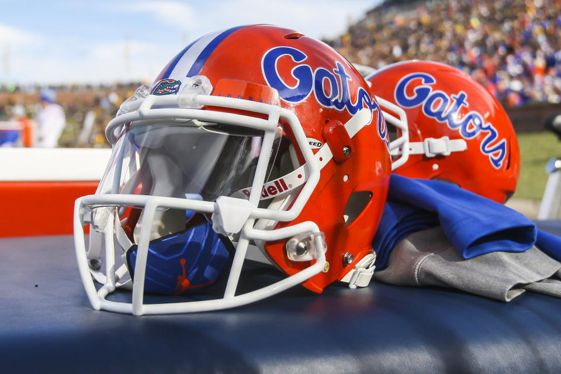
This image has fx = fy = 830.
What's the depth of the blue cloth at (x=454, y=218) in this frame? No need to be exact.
about 88cm
